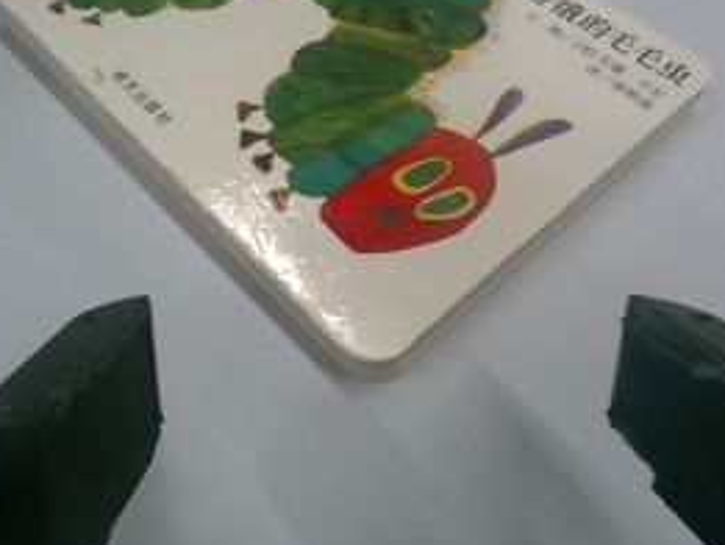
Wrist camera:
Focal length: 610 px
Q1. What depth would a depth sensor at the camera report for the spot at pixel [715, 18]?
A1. ~7.6 in.

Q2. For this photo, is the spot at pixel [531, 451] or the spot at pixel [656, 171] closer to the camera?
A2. The spot at pixel [531, 451].

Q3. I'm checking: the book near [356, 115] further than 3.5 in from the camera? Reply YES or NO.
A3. YES.

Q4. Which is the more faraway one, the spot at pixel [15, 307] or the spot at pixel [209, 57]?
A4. The spot at pixel [209, 57].

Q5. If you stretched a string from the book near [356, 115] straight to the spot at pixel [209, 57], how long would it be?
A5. ~1.8 in.

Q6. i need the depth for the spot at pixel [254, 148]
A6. ~5.9 in.

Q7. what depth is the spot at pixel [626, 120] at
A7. ~6.2 in.

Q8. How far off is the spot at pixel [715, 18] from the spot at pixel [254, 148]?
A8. ~5.9 in.

